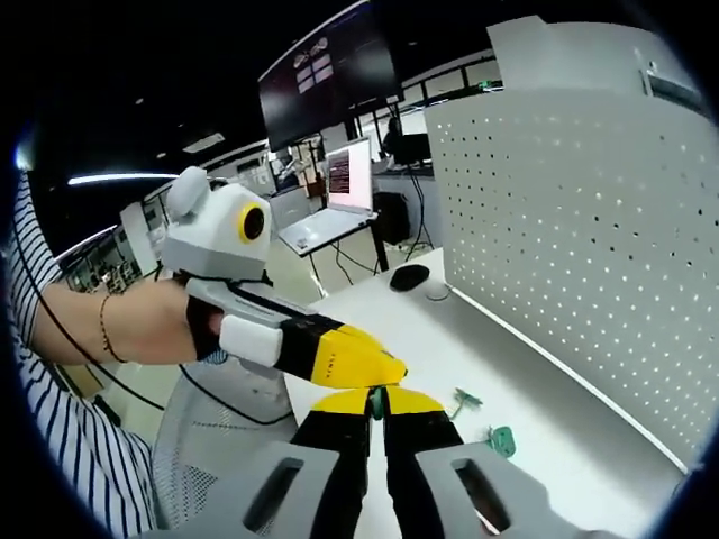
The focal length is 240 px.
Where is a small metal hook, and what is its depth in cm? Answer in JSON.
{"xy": [464, 396], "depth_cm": 28.3}
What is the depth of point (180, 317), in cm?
11.1
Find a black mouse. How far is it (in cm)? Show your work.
Pixel: (410, 276)
Opposite edges: (391, 277), (428, 277)
Size in pixels = 428 - 391 = 37 px
True size ≈ 8.9 cm
Depth = focal length * true size / size in pixels = 240 * 8.9 / 37 = 57.7 cm
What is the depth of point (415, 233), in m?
2.672
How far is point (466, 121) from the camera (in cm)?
27.3
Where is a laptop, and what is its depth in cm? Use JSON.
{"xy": [337, 185], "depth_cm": 82.6}
